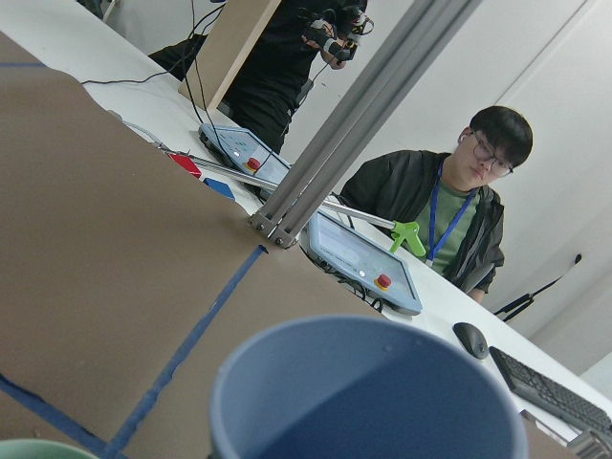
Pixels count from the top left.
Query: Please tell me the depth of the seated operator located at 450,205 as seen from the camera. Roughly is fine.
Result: Relative to the camera, the seated operator located at 450,205 sits at a depth of 140 centimeters.
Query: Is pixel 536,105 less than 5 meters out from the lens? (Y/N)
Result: Y
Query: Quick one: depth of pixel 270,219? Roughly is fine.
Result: Seen from the camera, pixel 270,219 lies at a depth of 61 centimeters.
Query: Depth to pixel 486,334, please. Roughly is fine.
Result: From where the picture was taken, pixel 486,334 is about 119 centimeters away.
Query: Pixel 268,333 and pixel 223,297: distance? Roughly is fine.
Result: As the crow flies, pixel 268,333 to pixel 223,297 is 32 centimeters.
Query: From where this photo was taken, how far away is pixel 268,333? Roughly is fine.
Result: From the lens, pixel 268,333 is about 15 centimeters away.
